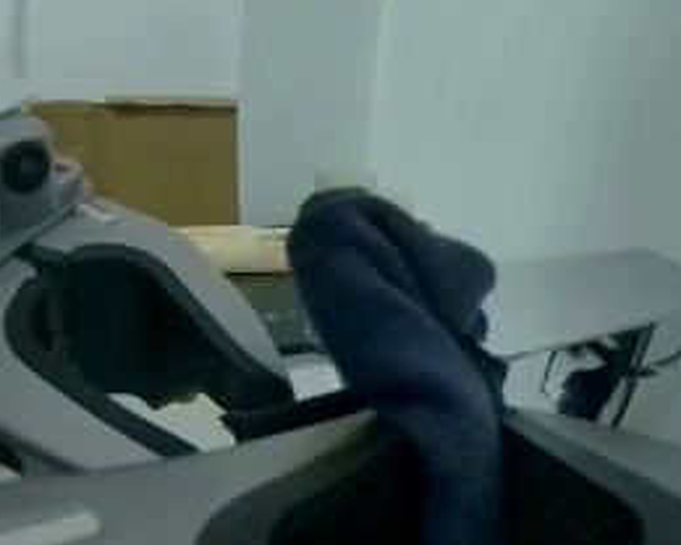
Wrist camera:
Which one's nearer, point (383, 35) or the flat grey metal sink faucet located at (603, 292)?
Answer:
the flat grey metal sink faucet located at (603, 292)
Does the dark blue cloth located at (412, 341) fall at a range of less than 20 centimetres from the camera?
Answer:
yep
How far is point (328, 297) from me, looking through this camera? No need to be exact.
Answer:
about 11 centimetres
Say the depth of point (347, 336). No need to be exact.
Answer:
about 11 centimetres
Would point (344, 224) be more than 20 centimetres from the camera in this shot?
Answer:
nope
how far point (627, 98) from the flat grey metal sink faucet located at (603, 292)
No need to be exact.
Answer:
about 13 centimetres
